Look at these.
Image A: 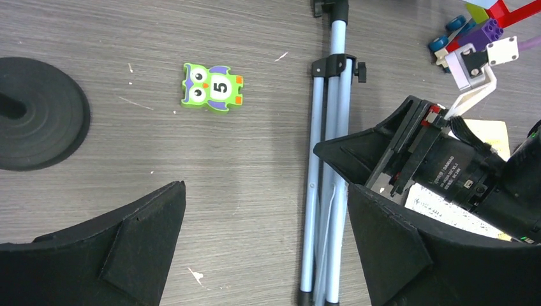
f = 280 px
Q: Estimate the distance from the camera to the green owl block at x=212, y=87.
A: 31.6 cm
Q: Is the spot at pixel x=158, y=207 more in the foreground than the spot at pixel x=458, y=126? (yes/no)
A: yes
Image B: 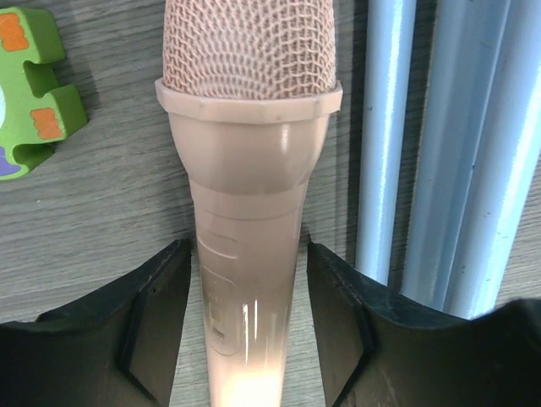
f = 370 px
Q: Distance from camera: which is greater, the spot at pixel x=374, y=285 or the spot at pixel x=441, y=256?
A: the spot at pixel x=441, y=256
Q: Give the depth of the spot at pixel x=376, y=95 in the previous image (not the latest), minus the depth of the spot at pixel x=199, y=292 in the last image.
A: 26.0 cm
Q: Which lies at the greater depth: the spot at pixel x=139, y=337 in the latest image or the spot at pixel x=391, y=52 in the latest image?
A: the spot at pixel x=391, y=52 in the latest image
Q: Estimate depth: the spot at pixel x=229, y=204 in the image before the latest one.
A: 32.9 cm
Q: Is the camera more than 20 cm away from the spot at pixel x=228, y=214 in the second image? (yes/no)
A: no
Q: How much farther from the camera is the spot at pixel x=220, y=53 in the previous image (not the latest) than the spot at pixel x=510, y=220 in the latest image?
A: 22.5 cm
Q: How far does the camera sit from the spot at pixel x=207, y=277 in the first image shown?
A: 31.3 cm
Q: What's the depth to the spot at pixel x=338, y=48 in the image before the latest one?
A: 37.0 cm
